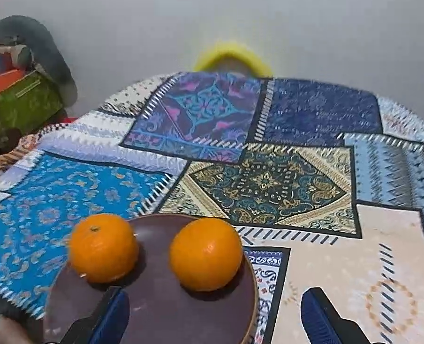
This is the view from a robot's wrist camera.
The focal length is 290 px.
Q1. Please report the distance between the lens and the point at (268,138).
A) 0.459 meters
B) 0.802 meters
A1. A

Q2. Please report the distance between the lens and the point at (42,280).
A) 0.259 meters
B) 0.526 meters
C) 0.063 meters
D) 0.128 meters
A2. A

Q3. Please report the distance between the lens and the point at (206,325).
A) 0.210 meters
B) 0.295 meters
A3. A

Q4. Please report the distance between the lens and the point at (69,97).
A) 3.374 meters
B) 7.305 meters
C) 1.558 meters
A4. C

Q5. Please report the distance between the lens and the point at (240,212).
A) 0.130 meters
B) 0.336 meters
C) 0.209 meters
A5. B

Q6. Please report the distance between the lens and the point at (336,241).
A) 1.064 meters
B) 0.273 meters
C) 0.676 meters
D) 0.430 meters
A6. B

